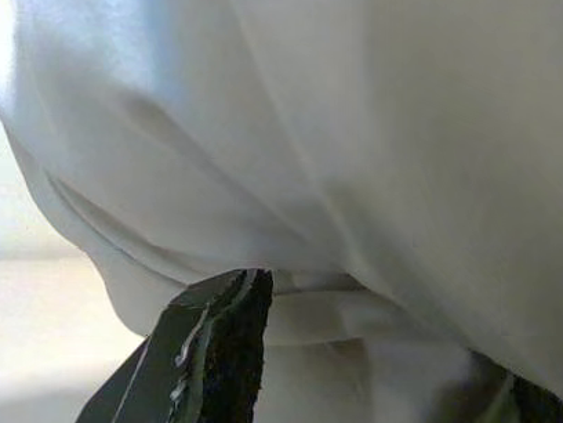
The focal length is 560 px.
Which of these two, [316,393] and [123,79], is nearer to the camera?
[123,79]

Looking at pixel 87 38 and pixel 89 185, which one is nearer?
pixel 87 38

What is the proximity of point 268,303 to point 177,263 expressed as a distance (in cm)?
2.6

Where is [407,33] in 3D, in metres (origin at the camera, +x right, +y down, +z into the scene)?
(0.016, -0.022, 0.070)

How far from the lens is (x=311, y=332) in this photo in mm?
111

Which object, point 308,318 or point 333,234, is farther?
point 308,318

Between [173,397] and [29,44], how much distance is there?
68 millimetres

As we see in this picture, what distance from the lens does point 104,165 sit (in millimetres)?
108

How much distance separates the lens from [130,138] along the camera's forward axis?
0.318 feet

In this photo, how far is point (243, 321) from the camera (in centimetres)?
8.8

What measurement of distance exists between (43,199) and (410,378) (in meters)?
0.092

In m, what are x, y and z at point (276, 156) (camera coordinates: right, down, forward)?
(-0.001, -0.008, 0.080)

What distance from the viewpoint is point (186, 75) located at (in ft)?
0.269

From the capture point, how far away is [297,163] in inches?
3.08

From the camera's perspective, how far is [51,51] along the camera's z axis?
9.6 centimetres

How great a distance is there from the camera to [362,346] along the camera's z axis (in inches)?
4.28

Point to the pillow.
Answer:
(436,170)
